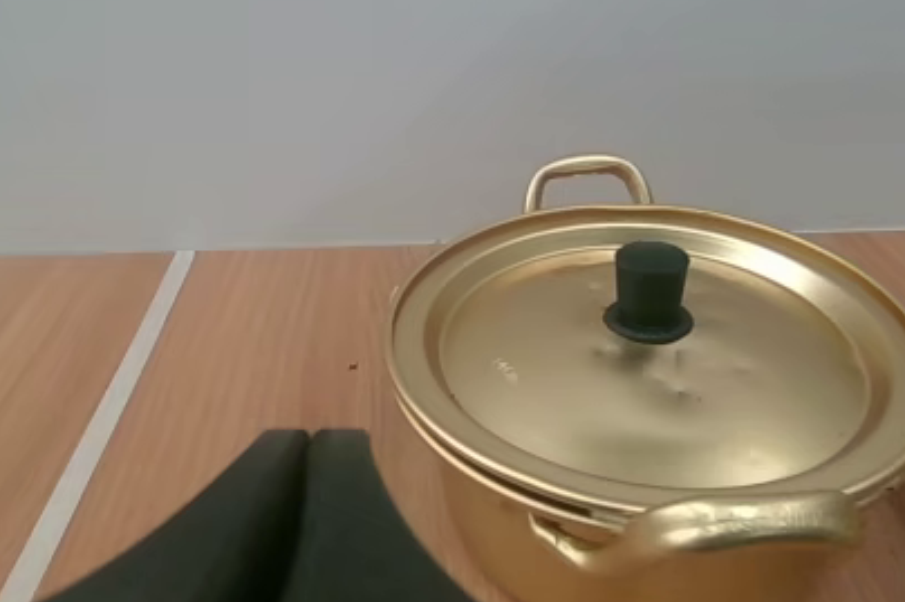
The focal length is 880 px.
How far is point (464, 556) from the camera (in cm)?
29.5
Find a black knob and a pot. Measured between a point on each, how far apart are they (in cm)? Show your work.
Black knob: pixel (648, 316), depth ≈ 27.0 cm
Pot: pixel (668, 397), depth ≈ 25.0 cm
Gap in the image plane ≈ 2.2 cm
Depth gap = 27.0 - 25.0 = 2.0 cm
Distance = √(gap in the image plane² + depth gap²) = √(2.2² + 2.0²) = 3.0 cm
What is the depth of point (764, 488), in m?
0.217
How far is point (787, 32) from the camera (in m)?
0.433
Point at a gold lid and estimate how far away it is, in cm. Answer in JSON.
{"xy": [803, 383], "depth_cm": 25.4}
